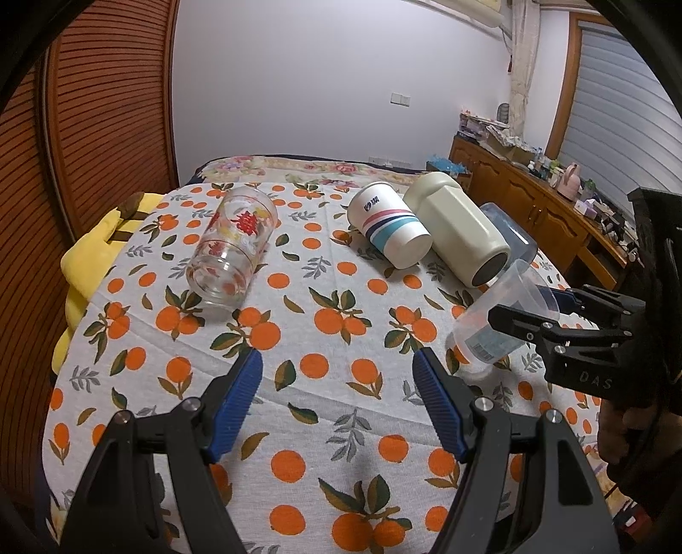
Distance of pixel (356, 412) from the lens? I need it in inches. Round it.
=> The estimated depth of pixel (356, 412) from the camera is 6 in.
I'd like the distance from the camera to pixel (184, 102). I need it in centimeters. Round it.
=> Relative to the camera, pixel (184, 102) sits at a depth of 143 cm.
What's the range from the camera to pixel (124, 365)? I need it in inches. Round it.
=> Pixel (124, 365) appears at a camera distance of 6 in.
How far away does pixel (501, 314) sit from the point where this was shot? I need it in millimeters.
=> The camera sees pixel (501, 314) at a depth of 150 mm.
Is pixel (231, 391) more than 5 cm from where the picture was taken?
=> yes
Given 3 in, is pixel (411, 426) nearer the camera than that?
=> no
